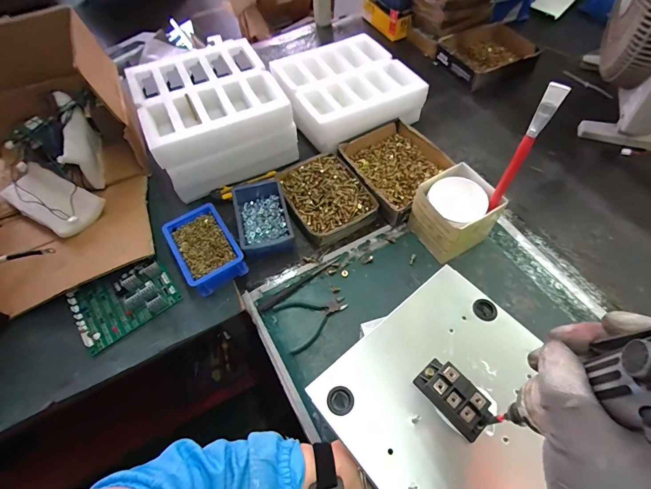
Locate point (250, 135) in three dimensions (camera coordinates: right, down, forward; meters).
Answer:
(-0.139, -0.201, 0.619)

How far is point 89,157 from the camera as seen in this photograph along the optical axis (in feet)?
2.169

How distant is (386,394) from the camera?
37.1cm

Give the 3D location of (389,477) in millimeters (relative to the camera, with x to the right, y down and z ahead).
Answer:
(64, 232, 334)

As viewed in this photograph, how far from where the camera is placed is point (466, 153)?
74.3 centimetres

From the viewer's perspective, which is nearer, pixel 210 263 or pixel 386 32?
pixel 210 263

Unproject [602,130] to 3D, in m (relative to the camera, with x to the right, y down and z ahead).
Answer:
(0.612, -0.253, 0.743)

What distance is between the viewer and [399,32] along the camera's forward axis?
98.6 centimetres

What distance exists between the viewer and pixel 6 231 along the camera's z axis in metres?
0.627

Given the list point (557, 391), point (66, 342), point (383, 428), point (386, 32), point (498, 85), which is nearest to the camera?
point (557, 391)

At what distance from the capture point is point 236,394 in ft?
3.124

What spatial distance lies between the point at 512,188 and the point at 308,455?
24.73 inches

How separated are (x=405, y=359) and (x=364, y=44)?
74.0 centimetres

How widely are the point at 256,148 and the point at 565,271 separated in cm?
59.7

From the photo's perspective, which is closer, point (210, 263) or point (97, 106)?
point (210, 263)

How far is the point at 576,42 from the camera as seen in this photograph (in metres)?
1.019

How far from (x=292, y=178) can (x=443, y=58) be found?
574 millimetres

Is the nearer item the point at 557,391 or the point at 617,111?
the point at 557,391

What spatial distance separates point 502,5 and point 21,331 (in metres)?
1.330

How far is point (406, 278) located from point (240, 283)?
0.294m

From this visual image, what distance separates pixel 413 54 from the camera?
1.019 meters

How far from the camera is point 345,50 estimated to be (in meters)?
0.793

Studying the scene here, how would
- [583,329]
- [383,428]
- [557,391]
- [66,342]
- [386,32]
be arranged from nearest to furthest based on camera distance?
[557,391]
[583,329]
[383,428]
[66,342]
[386,32]
